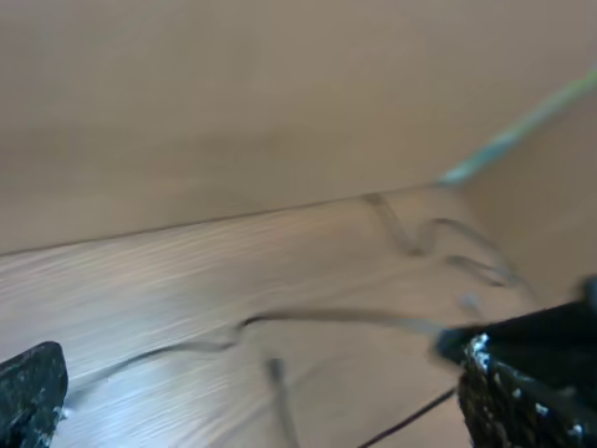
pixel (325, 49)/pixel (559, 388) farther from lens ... pixel (325, 49)
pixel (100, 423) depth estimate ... 417 millimeters
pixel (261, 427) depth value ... 502 millimeters
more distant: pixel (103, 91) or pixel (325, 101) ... pixel (325, 101)
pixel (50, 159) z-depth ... 363 millimeters
